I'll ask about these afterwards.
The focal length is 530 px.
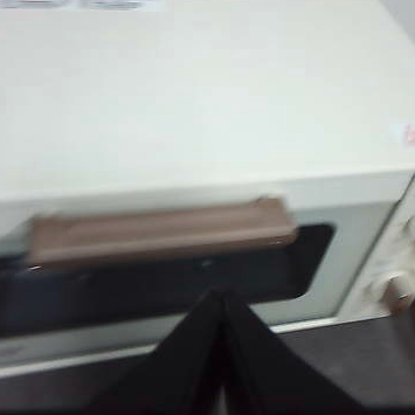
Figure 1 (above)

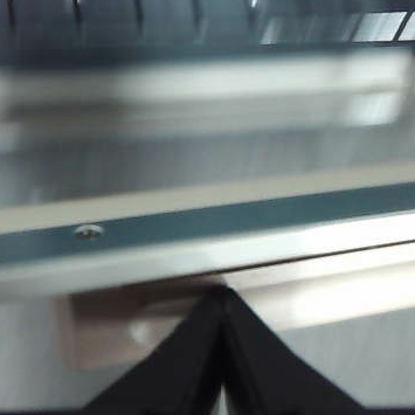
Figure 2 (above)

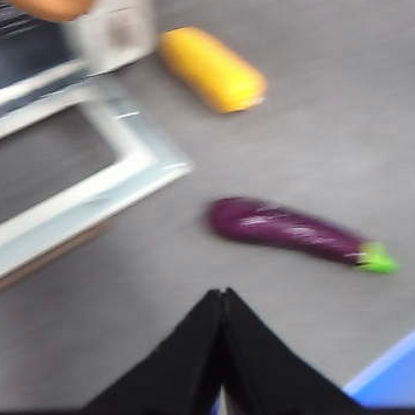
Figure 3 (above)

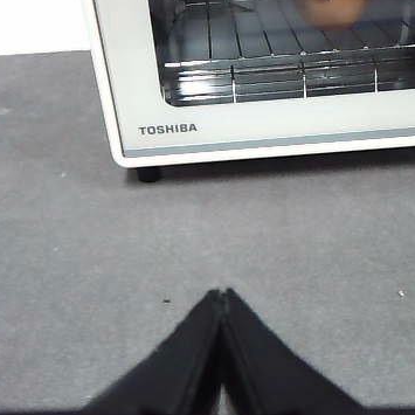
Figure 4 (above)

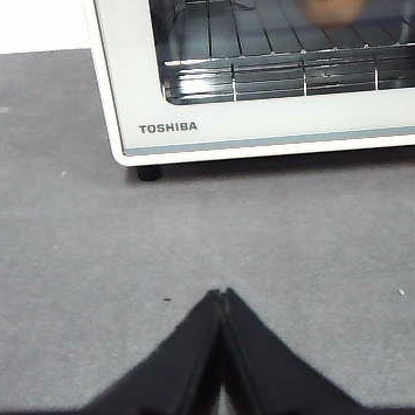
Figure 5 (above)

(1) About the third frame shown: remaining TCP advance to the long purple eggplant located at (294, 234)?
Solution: 32.3 cm.
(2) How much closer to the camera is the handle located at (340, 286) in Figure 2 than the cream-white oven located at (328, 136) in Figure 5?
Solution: 22.0 cm.
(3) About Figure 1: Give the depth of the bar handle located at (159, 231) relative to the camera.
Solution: 26.4 cm.
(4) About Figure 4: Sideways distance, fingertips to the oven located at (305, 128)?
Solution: Right: 6.2 cm.
